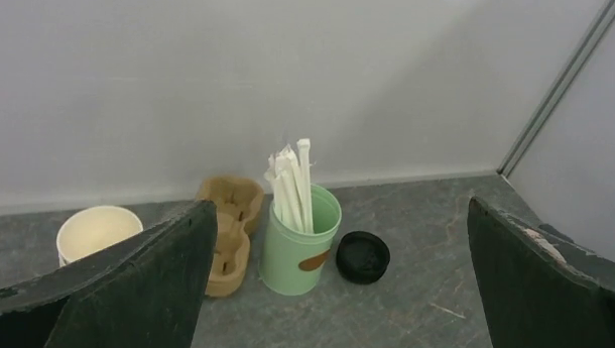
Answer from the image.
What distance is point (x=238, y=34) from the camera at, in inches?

It's 26.1 inches away.

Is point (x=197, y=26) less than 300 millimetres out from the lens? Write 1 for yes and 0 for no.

0

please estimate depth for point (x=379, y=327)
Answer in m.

It's roughly 0.710 metres from the lens.

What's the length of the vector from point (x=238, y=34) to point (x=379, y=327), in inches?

Straight line: 20.2 inches.

